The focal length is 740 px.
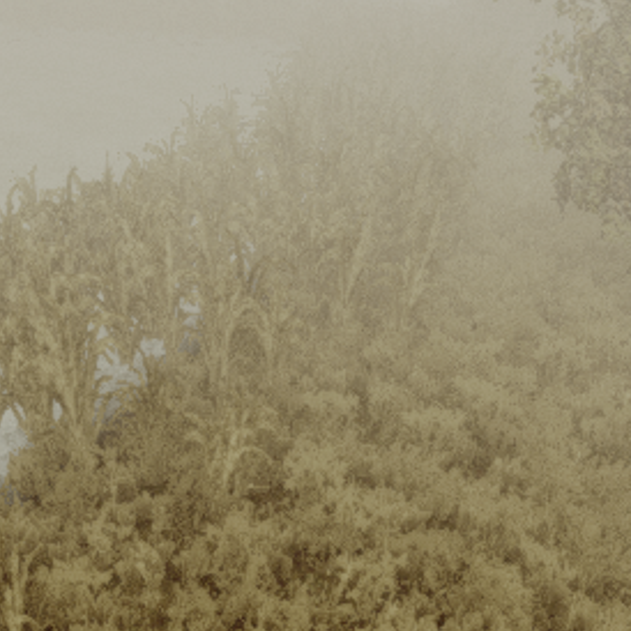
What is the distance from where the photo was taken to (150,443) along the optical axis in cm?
636

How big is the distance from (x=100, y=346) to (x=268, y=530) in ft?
7.42

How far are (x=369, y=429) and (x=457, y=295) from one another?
3058 mm

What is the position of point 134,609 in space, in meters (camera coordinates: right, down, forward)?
(-1.46, 2.36, 5.52)

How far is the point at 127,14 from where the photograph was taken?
31.6m

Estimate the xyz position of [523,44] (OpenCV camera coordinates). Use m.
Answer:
(7.26, -9.39, 29.26)

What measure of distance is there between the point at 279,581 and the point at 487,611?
65.7 inches

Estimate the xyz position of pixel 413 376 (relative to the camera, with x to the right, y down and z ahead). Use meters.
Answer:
(1.05, 0.74, 8.36)

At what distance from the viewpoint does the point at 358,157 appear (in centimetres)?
1328

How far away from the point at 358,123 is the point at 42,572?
40.4 ft

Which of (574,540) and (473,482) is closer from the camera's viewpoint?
(574,540)

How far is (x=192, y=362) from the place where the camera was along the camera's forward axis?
8.64 m

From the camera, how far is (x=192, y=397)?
7.93m

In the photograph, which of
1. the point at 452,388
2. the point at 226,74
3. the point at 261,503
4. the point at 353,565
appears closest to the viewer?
the point at 353,565

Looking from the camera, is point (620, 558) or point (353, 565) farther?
point (620, 558)

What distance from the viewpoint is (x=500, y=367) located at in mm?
8290

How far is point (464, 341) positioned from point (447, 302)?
858mm

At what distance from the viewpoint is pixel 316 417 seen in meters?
7.61

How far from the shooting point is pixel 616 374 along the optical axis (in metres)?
8.98

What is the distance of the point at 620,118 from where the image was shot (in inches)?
425

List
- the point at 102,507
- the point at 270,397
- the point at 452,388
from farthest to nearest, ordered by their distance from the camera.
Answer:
the point at 452,388, the point at 270,397, the point at 102,507

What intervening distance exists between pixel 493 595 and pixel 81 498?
11.3 feet
